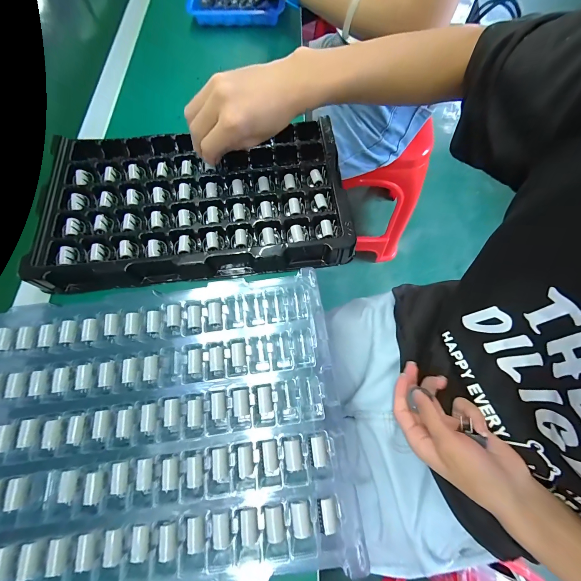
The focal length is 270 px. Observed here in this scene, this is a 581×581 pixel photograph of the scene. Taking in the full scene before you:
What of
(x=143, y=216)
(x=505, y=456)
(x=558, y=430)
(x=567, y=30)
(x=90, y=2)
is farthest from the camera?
(x=90, y=2)

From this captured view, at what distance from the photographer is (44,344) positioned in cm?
25.0

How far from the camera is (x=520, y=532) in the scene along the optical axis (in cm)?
23.0

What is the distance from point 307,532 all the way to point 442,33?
468 millimetres

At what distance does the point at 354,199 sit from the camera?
1206 mm

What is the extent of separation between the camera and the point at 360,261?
1121 millimetres

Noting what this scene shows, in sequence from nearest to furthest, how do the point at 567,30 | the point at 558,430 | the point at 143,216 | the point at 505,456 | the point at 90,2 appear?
the point at 567,30, the point at 558,430, the point at 505,456, the point at 143,216, the point at 90,2

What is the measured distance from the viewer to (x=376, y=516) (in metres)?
0.323

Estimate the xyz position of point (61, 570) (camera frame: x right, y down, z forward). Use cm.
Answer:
(-16.5, 20.1, 19.2)

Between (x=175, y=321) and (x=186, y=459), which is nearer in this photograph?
(x=186, y=459)

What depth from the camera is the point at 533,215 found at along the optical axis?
0.769ft

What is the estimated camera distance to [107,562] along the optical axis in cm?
19.2

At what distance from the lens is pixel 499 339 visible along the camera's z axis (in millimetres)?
277

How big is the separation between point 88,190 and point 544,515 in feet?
1.886

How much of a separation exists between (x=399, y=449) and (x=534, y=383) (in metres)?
0.168

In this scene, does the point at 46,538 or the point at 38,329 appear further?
the point at 38,329

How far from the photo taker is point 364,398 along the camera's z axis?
1.201 ft

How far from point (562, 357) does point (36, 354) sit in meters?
0.460

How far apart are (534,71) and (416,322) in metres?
0.265

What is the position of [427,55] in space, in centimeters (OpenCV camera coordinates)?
(14.1, -24.1, 27.5)

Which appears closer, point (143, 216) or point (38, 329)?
point (38, 329)

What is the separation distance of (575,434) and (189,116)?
1.499 feet

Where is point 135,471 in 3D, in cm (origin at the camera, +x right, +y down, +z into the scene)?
(-12.4, 14.4, 21.4)
